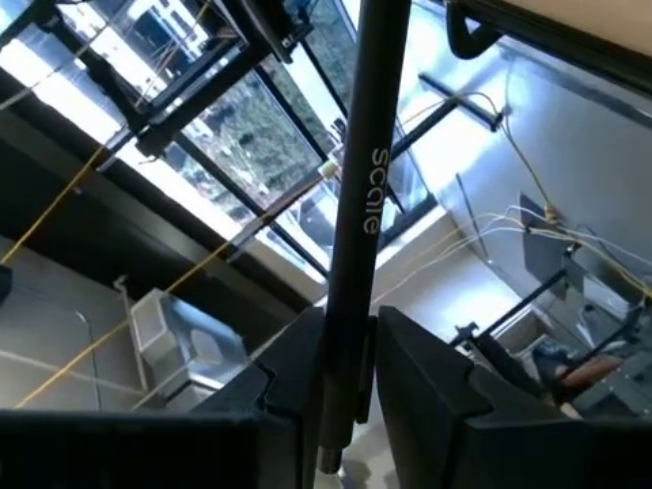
Can you tell if the thin black pen at (363, 177) is more than 0.15 feet away from the camera? (Y/N)
=> Y.
The thin black pen at (363, 177) from point (190, 357), distance? Reply in plain English.
=> The distance of the thin black pen at (363, 177) from point (190, 357) is about 13.7 feet.
Does point (311, 148) or point (270, 382) sit farther from the camera? Reply in plain English.
=> In this photo, of point (311, 148) and point (270, 382), the more distant one is point (311, 148).
